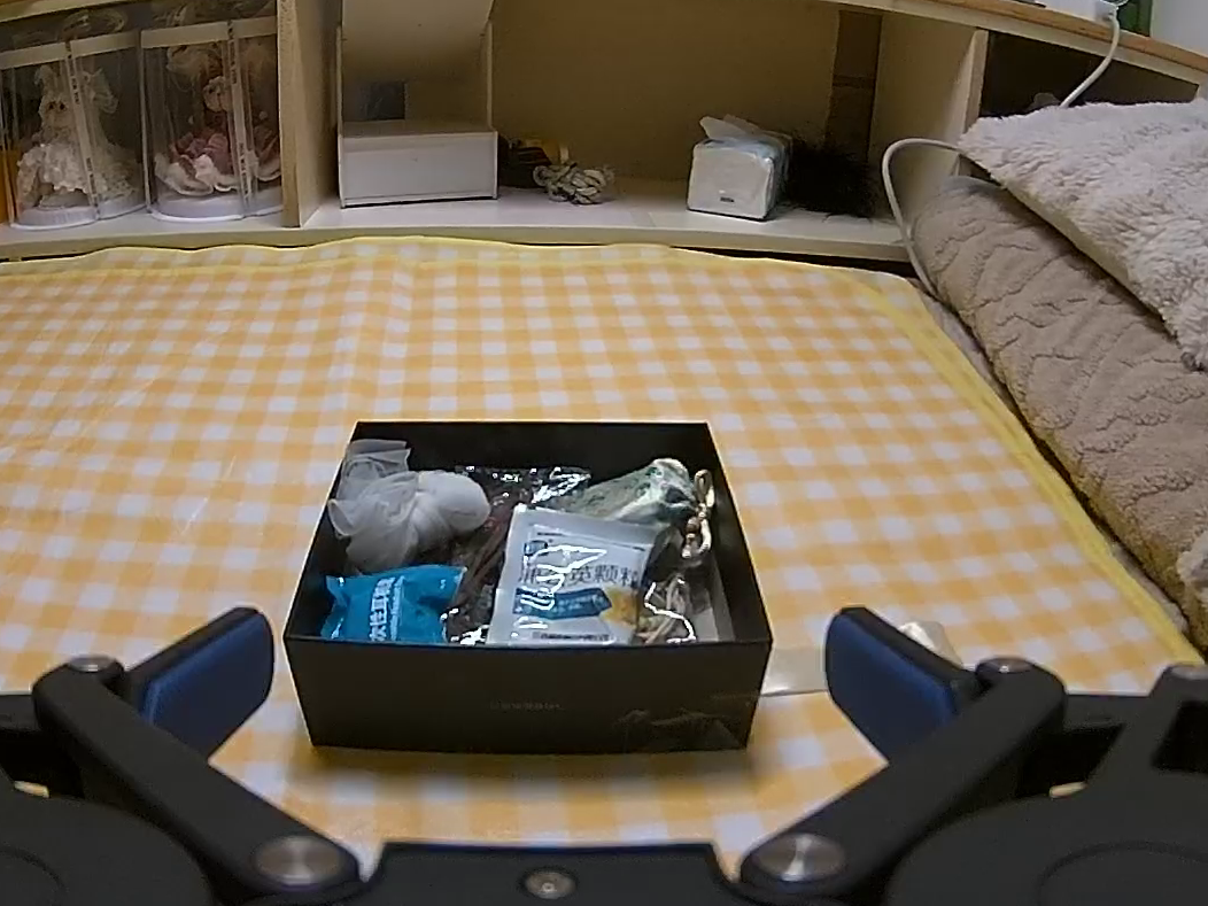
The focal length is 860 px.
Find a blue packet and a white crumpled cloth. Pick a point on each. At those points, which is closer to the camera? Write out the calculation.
Blue packet: pixel (385, 606), depth ~ 36.0 cm
White crumpled cloth: pixel (413, 509), depth ~ 41.4 cm
Depths: 36.0 < 41.4
Closer: blue packet
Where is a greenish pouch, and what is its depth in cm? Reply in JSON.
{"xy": [643, 492], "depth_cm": 42.3}
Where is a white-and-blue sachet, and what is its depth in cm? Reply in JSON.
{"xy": [568, 583], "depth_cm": 38.4}
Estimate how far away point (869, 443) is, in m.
0.58
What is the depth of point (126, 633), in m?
0.40
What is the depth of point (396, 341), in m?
0.68
